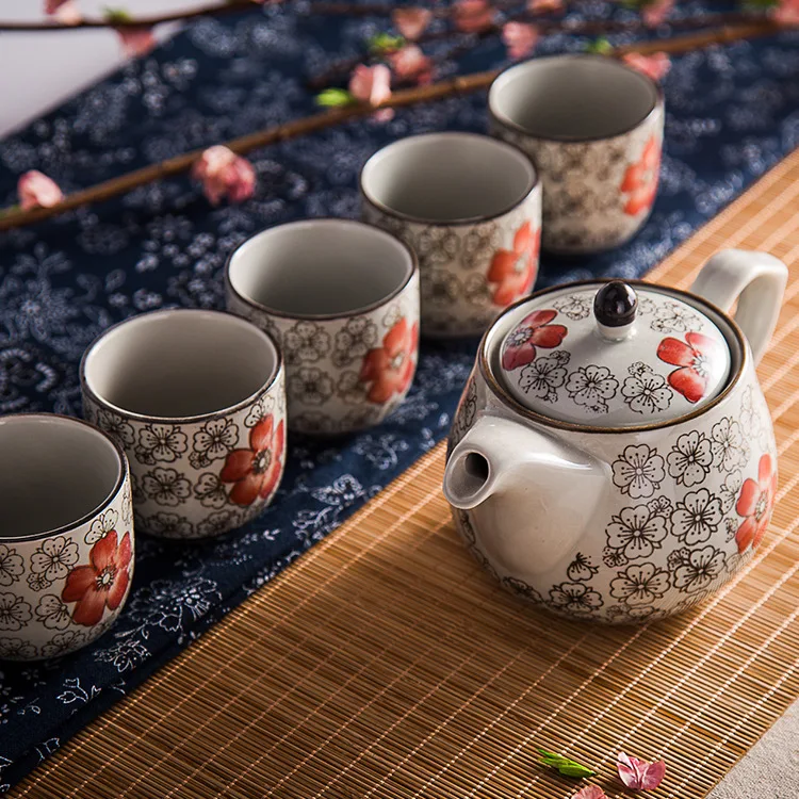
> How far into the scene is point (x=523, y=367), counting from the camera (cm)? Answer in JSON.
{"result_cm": 69.7}
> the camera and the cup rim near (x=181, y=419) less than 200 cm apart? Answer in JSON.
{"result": true}
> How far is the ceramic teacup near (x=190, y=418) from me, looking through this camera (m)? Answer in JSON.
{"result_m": 0.726}
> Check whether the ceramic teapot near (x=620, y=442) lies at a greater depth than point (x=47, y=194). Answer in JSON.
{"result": false}
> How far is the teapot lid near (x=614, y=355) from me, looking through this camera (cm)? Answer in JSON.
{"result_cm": 68.9}
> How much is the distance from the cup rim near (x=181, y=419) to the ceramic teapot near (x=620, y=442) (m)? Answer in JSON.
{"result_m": 0.166}
